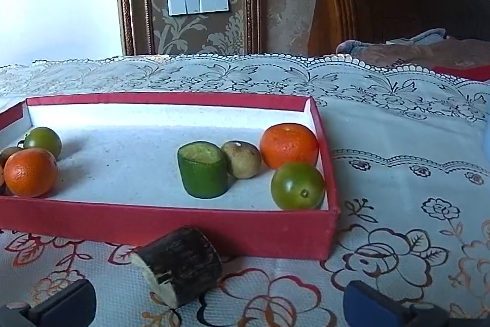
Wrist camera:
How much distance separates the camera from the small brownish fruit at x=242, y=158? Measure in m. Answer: Roughly 0.262 m
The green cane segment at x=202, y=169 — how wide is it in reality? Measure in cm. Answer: Roughly 3.1 cm
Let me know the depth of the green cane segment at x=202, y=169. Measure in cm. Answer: Roughly 24.5 cm
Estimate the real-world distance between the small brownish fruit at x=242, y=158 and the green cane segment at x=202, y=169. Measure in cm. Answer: Roughly 3.3 cm
